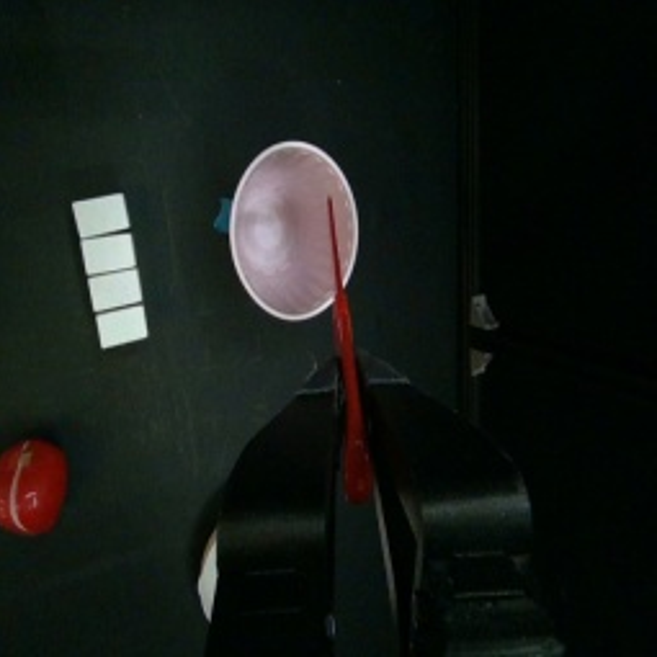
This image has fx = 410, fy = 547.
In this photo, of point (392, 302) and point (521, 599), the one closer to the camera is point (521, 599).
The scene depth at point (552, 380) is 446 mm.
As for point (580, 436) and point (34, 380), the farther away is point (580, 436).
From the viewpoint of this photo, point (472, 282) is 514 mm away.
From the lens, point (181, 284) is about 382 mm away.
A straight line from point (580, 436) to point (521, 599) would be 431 mm long.
